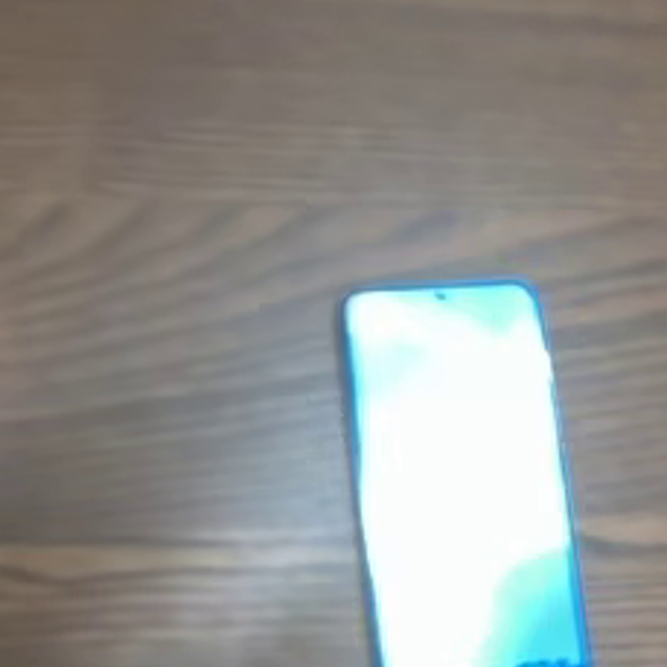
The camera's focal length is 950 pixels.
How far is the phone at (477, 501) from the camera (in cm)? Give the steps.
Physical size ≈ 7.6 cm
Opposite edges: (361, 516), (566, 490)
Size in the image = √((566 - 361)² + (516 - 490)²) = 207 px
Distance = focal length × physical size / size in the image = 950 × 7.6 / 207 = 34.9 cm
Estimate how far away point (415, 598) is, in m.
0.330
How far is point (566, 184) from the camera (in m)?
0.386
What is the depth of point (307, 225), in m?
0.360
